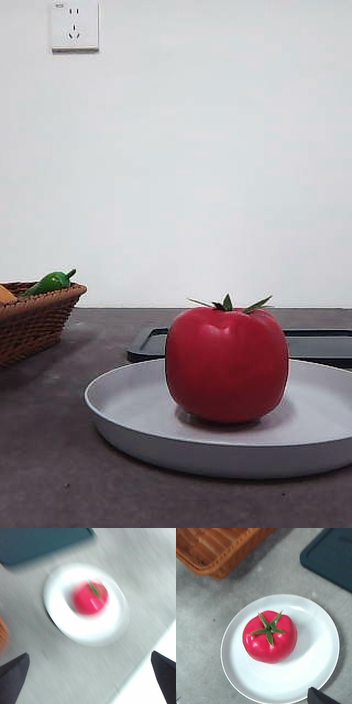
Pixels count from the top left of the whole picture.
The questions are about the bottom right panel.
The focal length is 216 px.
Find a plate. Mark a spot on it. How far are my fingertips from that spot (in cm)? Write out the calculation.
Where the fingertips would meet: at (243, 694), depth ~ 12.3 cm
Plate: at (315, 667), depth ~ 32.5 cm
Forward = object depth - fingertip depth = 32.5 - 12.3 = 20.2 cm
Right of the fingertips ~ 10.9 cm
Down from the fingertips ~ 0.8 cm
Straight-line distance = sqrt(forward**2 + right**2 + down**2) = sqrt(20.2**2 + 10.9**2 + 0.8**2) = 23.0 cm
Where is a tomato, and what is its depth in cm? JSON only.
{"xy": [270, 638], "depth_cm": 29.9}
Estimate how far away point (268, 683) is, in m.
0.340
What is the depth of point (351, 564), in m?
0.365
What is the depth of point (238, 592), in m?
0.428
